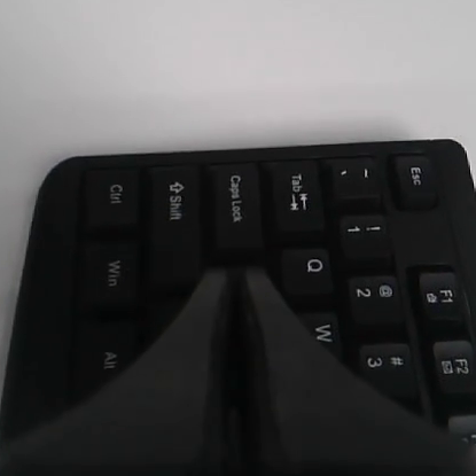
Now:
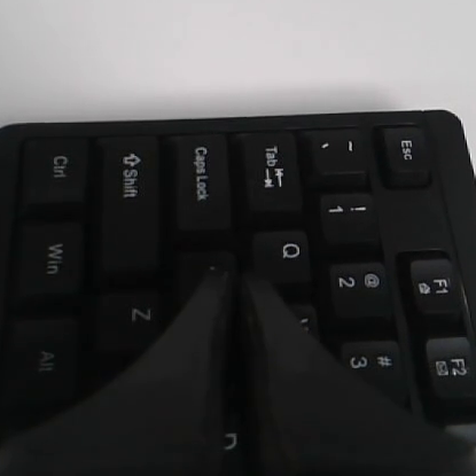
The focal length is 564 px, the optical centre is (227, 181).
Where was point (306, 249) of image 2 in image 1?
[328, 264]
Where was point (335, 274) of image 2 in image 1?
[353, 286]
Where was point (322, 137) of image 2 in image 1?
[341, 164]
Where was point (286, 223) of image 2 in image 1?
[310, 241]
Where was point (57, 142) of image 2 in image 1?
[113, 173]
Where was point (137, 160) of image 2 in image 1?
[181, 187]
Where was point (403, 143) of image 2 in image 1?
[412, 170]
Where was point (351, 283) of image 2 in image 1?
[367, 294]
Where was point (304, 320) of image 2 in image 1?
[326, 326]
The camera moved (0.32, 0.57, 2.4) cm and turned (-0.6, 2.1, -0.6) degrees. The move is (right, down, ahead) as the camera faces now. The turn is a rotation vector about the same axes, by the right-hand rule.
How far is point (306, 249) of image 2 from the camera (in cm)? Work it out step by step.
Same point in image 1: (328, 264)
Lens distortion: small
With the camera's turn undone = (328, 264) rotated by (0.6, -2.1, 0.6) degrees = (306, 258)
Shift in y = 258 - 249 = 9 px, too small to triangulate
Depth by eye ≈ 14.4 cm
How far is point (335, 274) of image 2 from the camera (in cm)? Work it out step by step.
Same point in image 1: (353, 286)
Lens distortion: small
With the camera's turn undone = (353, 286) rotated by (0.6, -2.1, 0.6) degrees = (330, 280)
Shift in y = 280 - 274 = 6 px, too small to triangulate
Depth by eye ≈ 14.2 cm
